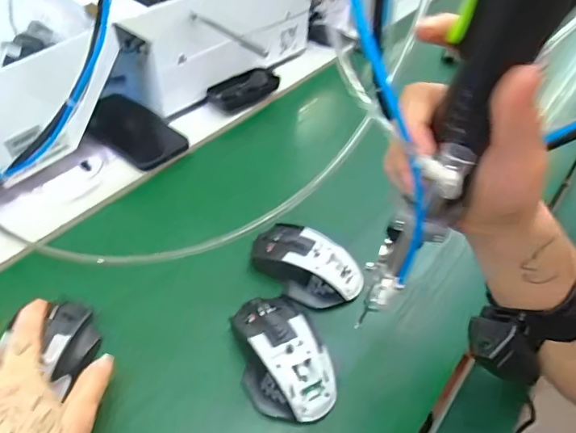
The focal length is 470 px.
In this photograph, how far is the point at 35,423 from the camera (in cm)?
28.1

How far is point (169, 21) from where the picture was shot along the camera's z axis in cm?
54.2

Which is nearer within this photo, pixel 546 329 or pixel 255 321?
pixel 546 329

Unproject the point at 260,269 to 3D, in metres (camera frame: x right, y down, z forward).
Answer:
(-0.029, 0.054, 0.481)

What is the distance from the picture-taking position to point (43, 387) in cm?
30.5

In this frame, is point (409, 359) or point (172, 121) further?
point (172, 121)

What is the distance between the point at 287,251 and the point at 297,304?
0.171 feet

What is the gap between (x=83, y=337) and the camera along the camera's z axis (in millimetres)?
406

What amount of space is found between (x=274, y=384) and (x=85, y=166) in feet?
1.178

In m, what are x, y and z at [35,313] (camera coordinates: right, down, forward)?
(-0.191, 0.074, 0.355)

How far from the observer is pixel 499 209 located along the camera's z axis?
265 millimetres

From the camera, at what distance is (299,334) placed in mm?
403

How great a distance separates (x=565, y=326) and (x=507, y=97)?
0.200 metres

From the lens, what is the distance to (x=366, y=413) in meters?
0.423

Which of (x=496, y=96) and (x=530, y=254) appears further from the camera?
(x=530, y=254)

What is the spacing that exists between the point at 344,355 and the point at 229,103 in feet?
1.229

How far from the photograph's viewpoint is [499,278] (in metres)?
0.324

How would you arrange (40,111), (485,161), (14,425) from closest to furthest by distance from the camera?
1. (485,161)
2. (14,425)
3. (40,111)

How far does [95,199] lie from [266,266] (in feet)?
0.726

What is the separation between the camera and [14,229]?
49.6 centimetres

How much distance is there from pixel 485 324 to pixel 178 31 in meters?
0.463

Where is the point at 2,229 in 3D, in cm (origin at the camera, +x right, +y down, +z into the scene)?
(-30.0, 1.4, 49.2)

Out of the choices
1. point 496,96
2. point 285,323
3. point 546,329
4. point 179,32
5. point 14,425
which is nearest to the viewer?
point 496,96
